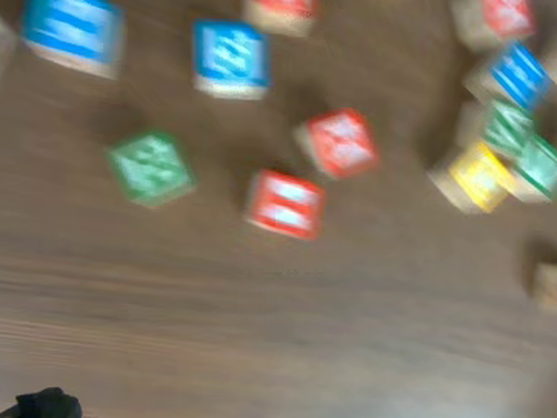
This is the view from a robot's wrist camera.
Input: Estimate the distance from the camera to the green-edged block at (156,175). In cm, please.
Output: 26.4 cm.
Input: More than 1.7 cm wide: is that true of the green-edged block at (156,175)?
Output: Yes.
Input: I'm wondering how far the red-lettered cube at (285,197) is from the green-edged block at (156,175). In cm, please.
Output: 7.0 cm.
